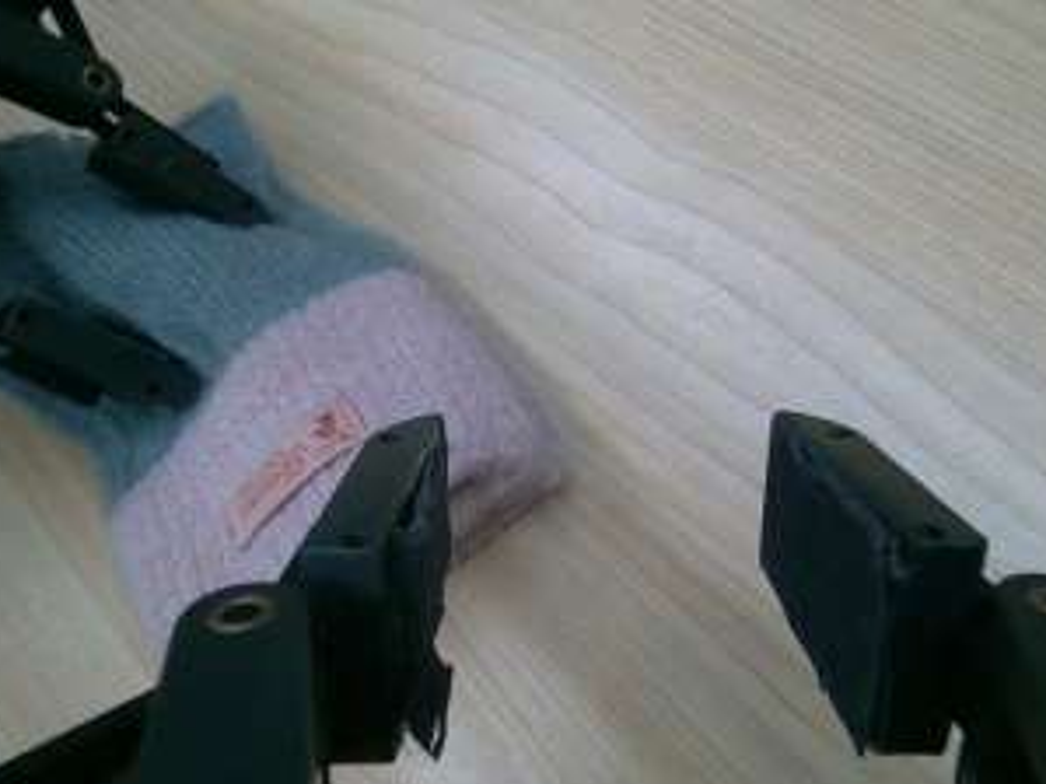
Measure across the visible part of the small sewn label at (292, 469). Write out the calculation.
True size ≈ 3.3 cm
Opposite edges: (231, 524), (357, 413)
Size in pixels = √((357 - 231)² + (524 - 413)²) = 168 px
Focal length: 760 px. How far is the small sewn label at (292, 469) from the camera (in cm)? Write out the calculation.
Distance from the camera = focal length × true size / size in pixels = 760 × 3.3 / 168 = 14.9 cm
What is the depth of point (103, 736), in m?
0.06
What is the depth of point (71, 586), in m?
0.18
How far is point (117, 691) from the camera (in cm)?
16.6
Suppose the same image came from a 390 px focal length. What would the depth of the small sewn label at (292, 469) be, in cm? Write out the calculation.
Distance from the camera = focal length × true size / size in pixels = 390 × 3.3 / 168 = 7.7 cm
